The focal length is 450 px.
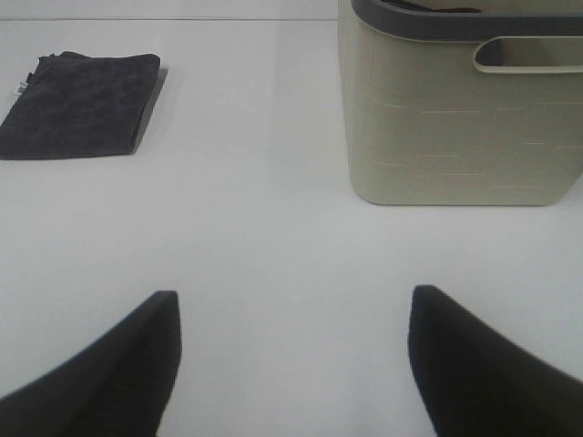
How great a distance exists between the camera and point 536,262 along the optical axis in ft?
1.384

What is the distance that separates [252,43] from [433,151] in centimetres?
36.3

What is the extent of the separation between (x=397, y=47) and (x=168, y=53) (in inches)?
16.09

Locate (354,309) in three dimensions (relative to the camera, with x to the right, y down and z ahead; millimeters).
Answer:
(54, 91, 389)

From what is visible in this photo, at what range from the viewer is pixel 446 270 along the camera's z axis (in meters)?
0.415

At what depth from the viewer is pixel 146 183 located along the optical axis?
1.573 ft

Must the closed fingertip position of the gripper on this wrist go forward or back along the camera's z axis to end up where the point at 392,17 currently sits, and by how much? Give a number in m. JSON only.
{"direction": "forward", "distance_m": 0.186}

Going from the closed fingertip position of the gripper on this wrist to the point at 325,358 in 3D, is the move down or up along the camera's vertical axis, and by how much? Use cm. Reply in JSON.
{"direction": "down", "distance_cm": 9.2}

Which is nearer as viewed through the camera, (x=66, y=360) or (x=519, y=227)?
(x=66, y=360)

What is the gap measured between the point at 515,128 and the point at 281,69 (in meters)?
0.331

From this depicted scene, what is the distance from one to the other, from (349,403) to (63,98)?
46.0 centimetres

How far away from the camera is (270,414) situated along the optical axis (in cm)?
33.5

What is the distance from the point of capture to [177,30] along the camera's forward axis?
0.673m

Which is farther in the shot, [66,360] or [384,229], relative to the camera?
[384,229]

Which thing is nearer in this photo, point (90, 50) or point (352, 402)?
point (352, 402)

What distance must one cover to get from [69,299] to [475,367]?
0.383m

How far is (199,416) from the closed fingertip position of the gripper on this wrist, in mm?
256

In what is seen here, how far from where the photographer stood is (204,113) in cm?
55.4

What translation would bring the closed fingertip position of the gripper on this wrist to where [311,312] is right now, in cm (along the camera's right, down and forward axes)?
(1.6, 6.2, 26.7)

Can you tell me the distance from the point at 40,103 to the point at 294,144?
29.9cm

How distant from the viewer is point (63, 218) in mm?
448

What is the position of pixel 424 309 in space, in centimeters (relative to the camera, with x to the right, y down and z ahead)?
(3.1, 2.5, 10.8)

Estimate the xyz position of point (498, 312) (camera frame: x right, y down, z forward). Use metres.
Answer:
(0.175, 0.093, 0.389)

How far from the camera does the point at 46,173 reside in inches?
19.20

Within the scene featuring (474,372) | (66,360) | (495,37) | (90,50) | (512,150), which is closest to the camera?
(474,372)

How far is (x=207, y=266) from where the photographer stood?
41.5cm

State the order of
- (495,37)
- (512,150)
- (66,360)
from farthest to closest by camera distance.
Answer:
(512,150) → (66,360) → (495,37)
